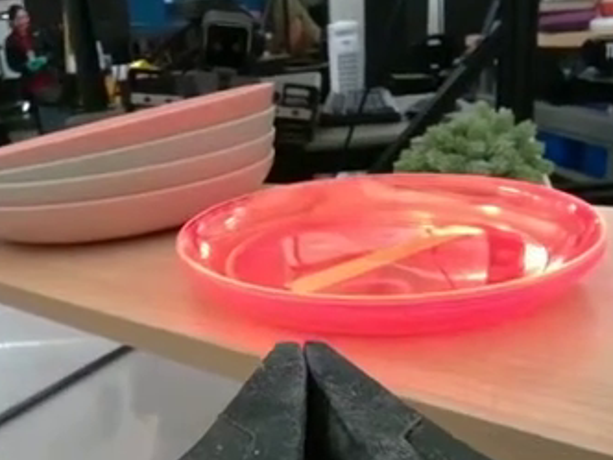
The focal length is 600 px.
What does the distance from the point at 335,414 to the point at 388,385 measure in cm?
8.3

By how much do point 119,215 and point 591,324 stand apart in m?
0.20

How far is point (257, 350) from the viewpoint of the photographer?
0.585 ft

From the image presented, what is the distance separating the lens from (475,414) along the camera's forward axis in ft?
0.47

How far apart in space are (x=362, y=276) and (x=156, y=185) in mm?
114

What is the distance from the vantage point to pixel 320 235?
27.5 centimetres

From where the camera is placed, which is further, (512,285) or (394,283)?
(394,283)

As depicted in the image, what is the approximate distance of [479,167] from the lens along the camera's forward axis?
2.123 ft

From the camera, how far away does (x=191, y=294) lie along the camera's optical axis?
0.734 ft

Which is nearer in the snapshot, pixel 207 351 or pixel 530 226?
pixel 207 351

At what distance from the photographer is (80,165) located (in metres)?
0.26

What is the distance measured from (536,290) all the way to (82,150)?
19.2cm

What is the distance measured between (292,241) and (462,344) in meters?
0.11

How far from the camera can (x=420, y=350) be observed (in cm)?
17.3

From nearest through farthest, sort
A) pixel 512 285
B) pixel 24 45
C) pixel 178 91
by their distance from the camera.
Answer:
pixel 512 285 → pixel 178 91 → pixel 24 45

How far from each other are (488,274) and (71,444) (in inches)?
11.84

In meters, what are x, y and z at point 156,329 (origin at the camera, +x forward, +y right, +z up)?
(0.198, -0.051, -0.034)

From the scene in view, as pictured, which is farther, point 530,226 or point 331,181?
point 331,181

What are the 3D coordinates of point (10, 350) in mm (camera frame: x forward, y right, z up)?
(506, -266, -107)

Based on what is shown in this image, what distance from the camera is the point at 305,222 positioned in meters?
0.29

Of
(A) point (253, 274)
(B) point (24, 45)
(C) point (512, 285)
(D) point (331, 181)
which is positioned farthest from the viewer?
(B) point (24, 45)

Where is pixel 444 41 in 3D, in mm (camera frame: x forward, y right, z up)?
(3355, 722, 998)

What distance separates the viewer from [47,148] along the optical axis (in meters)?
0.26
